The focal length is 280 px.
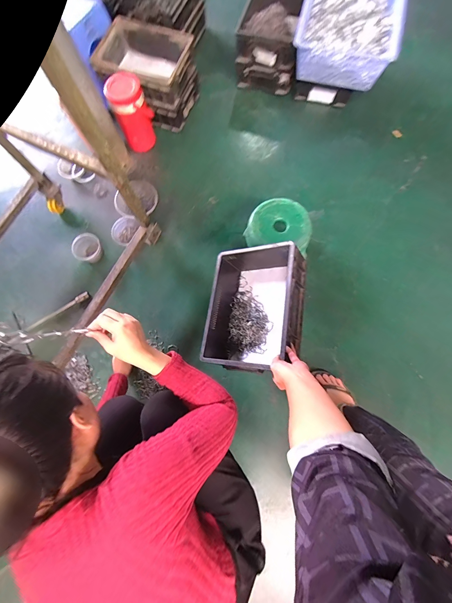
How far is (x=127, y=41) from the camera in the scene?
115.2cm

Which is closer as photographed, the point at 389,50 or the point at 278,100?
the point at 389,50

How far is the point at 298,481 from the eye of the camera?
0.303 meters

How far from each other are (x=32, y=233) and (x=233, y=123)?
40.63 inches

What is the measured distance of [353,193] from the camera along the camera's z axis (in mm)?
1170

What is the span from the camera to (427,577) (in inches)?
6.69

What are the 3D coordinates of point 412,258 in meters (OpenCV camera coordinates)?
(0.744, -0.172, 1.099)

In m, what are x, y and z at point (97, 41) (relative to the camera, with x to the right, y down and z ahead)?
(-0.534, -1.076, 1.141)

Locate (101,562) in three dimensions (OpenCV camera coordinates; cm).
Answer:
(-15.6, 32.7, 34.5)

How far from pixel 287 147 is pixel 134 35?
0.776m

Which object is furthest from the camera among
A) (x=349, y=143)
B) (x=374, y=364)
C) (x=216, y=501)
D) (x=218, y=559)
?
(x=349, y=143)

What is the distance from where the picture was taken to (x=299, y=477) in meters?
0.303

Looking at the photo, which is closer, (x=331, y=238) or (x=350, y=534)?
(x=350, y=534)

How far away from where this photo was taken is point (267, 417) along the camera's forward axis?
3.112 feet

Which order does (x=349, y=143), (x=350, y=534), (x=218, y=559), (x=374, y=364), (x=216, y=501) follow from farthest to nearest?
1. (x=349, y=143)
2. (x=374, y=364)
3. (x=216, y=501)
4. (x=218, y=559)
5. (x=350, y=534)

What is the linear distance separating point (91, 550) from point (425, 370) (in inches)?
43.37

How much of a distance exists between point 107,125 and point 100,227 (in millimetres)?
376

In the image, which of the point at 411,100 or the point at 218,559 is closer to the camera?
the point at 218,559

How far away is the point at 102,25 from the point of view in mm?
1126

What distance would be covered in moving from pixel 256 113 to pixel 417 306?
1.091m

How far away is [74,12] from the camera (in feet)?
3.776

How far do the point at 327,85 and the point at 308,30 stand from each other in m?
0.202

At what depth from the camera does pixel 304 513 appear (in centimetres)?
25.3
